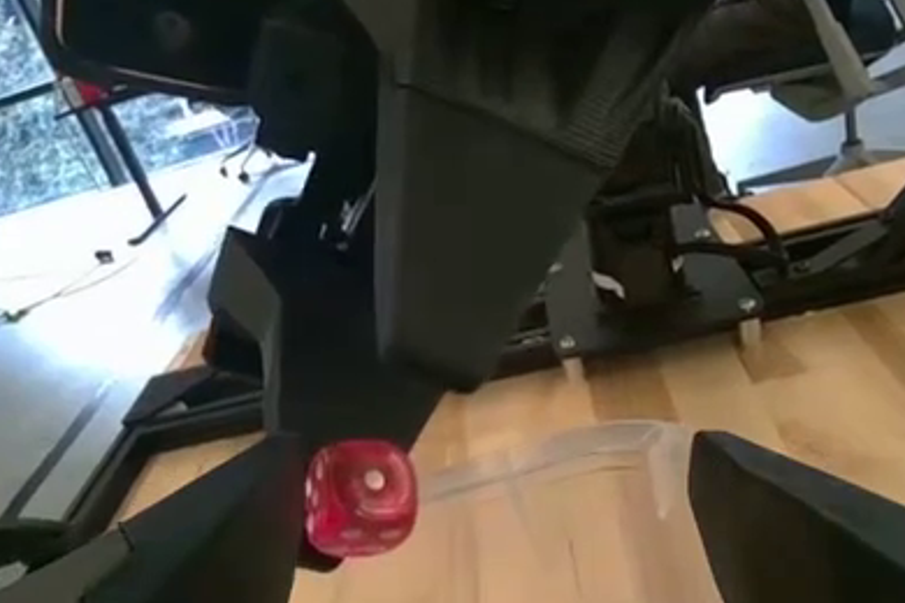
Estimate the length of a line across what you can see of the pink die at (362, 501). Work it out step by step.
Actual size ≈ 1.7 cm
Edge pixels: (362, 441), (362, 555)
Size in pixels = 555 - 441 = 114 px
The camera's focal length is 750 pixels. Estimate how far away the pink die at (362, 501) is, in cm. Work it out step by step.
Depth = focal length · actual size / size in pixels = 750 · 1.7 / 114 = 11.2 cm
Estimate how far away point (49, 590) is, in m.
0.062
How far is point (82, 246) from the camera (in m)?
4.191
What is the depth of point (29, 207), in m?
4.411
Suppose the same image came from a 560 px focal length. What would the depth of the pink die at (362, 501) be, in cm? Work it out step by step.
Depth = focal length · actual size / size in pixels = 560 · 1.7 / 114 = 8.4 cm
